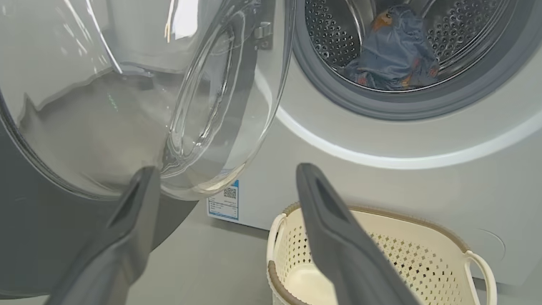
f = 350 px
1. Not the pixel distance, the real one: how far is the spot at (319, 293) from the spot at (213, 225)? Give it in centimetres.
22.5
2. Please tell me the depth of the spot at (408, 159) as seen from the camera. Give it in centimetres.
53.1
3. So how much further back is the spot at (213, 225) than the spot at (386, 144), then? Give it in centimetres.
14.5
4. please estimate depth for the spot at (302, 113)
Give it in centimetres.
53.8
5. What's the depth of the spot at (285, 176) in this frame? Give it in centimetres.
57.9
